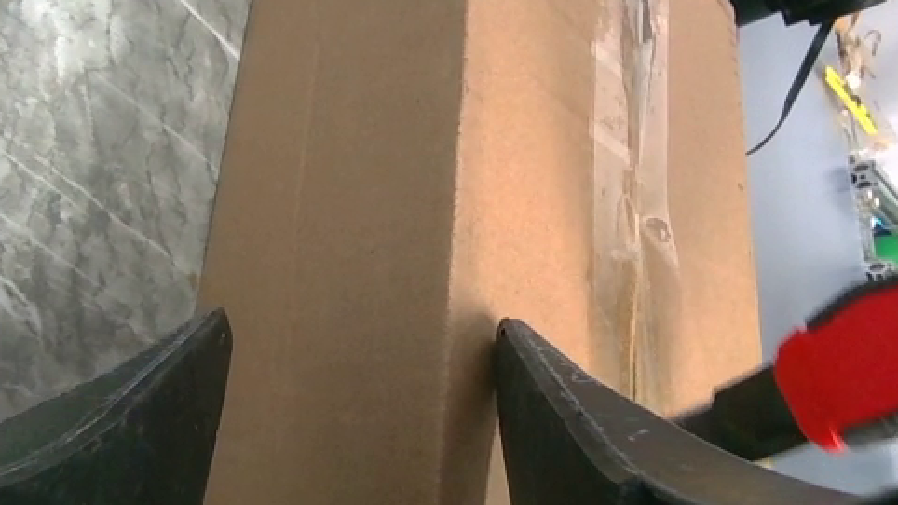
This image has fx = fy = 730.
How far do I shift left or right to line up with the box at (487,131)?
Right 28 mm

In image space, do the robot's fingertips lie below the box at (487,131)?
Yes

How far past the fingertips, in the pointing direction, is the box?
About 44 mm

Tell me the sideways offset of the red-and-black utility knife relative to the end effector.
Right 110 mm

